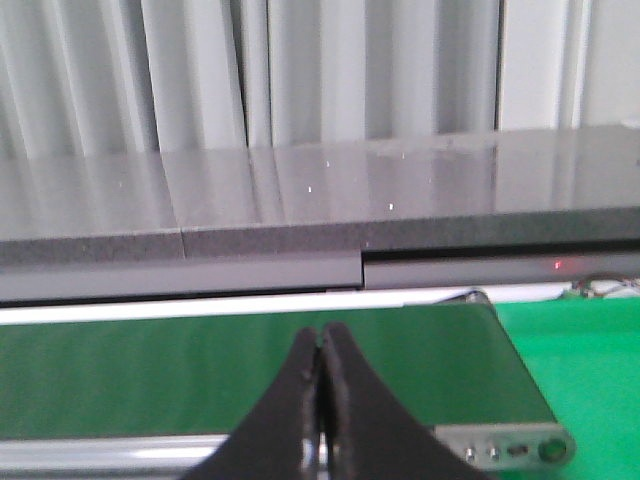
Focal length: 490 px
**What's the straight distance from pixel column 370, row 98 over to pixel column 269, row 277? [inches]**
Best guess: 26.5 in.

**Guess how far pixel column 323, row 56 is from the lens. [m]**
Its depth is about 1.132 m.

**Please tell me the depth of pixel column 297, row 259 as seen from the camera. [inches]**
Around 24.1 in.

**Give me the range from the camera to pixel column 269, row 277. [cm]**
It's about 62.2 cm away.

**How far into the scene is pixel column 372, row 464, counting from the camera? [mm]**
Pixel column 372, row 464 sits about 63 mm away.

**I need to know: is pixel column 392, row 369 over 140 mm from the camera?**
yes

